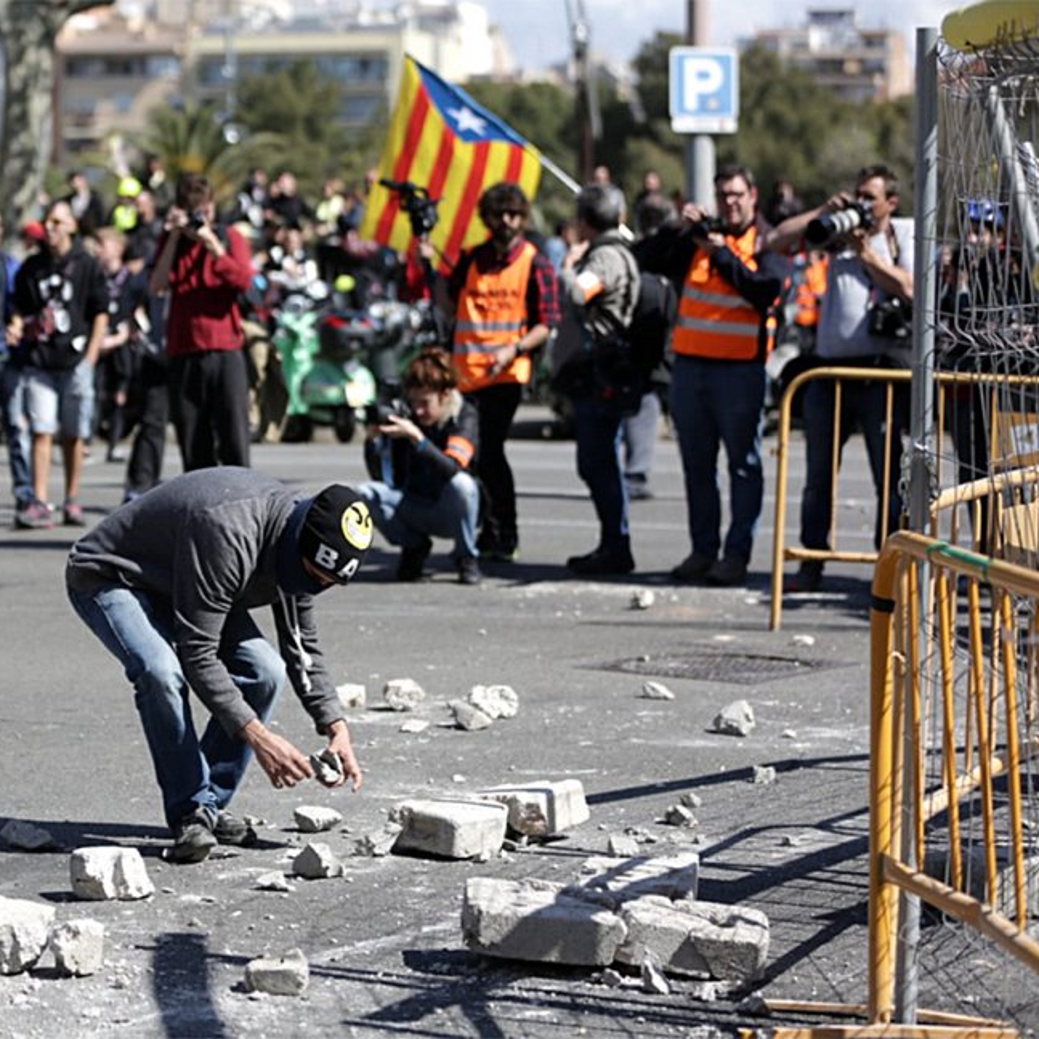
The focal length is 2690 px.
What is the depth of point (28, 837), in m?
7.512
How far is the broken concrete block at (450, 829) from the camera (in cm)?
725.8
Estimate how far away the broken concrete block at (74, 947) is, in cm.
607.8
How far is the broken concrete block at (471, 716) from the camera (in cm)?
928.1
